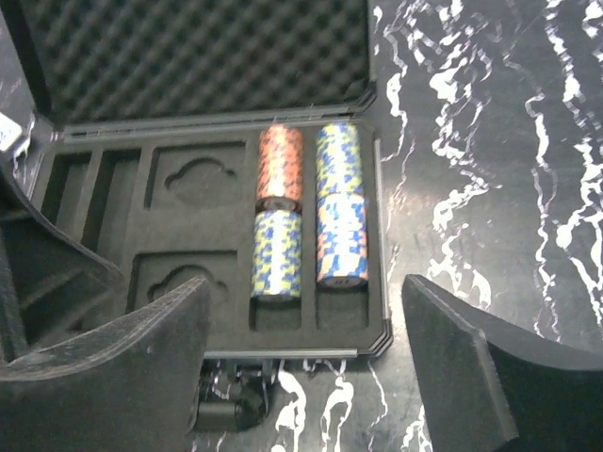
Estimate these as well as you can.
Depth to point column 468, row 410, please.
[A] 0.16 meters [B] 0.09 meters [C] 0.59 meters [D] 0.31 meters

[B] 0.09 meters

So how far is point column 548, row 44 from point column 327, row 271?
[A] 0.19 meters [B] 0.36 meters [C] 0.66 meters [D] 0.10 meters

[B] 0.36 meters

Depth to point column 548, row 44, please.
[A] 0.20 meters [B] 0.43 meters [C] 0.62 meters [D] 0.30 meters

[B] 0.43 meters

